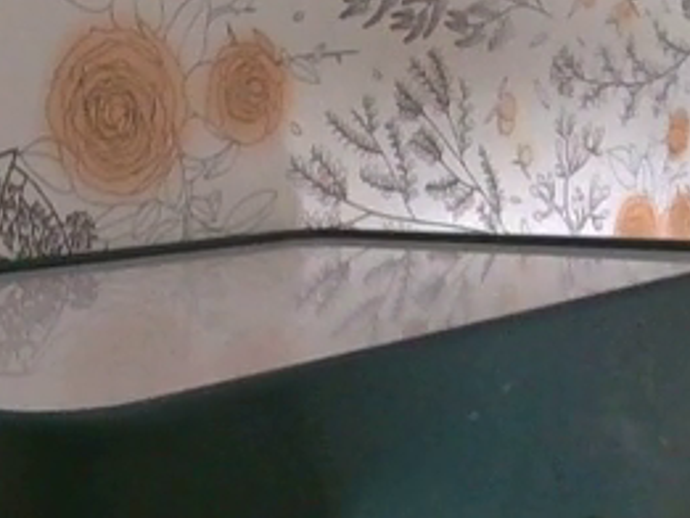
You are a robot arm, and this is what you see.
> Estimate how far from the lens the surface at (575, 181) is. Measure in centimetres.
39.3 cm.
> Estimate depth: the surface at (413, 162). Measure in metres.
0.318 m.
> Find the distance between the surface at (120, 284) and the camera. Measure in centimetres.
18.0 cm.
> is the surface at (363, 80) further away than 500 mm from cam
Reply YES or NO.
NO.
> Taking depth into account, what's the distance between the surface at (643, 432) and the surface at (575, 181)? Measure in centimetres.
24.7 cm.
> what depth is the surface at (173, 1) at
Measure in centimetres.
24.1 cm.
